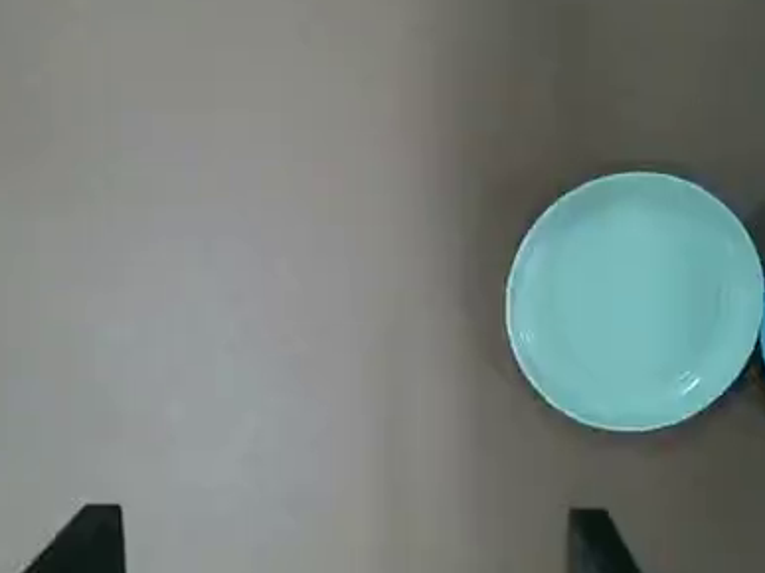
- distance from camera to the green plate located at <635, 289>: 0.601 meters
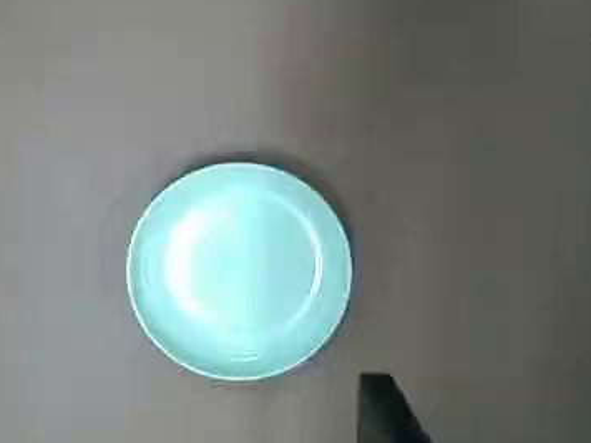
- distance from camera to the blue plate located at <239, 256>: 0.596 meters
